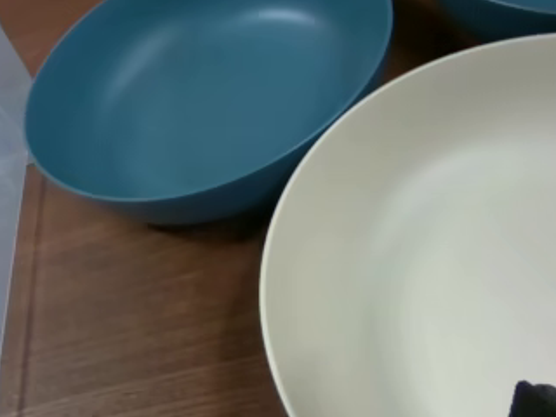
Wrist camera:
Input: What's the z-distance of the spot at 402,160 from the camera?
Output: 24.2cm, roughly.
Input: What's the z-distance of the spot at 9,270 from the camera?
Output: 29.1cm, roughly.
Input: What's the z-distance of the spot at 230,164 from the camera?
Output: 30.2cm, roughly.
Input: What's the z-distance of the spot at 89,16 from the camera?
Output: 33.9cm, roughly.
